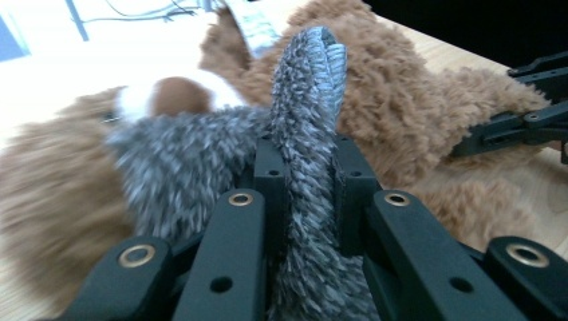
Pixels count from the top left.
**Question:** I need the actual distance from pixel 539,118 to the knitted garment @ 308,134, not the on-screen one. Measure in cm. Roughly is fine. Number only.
**Answer:** 19

**Question:** Which is nearer to us in this shot, the knitted garment @ 308,134 or pixel 565,201?
**Answer:** knitted garment @ 308,134

**Question:** i need the depth for the grey knitted cloth @ 308,100
Measure in cm. Roughly is fine. Number only.
**Answer:** 10

**Question:** In the actual world, the grey knitted cloth @ 308,100 is how far from pixel 170,207 (cm)? Roughly is fine. Number only.
**Answer:** 6

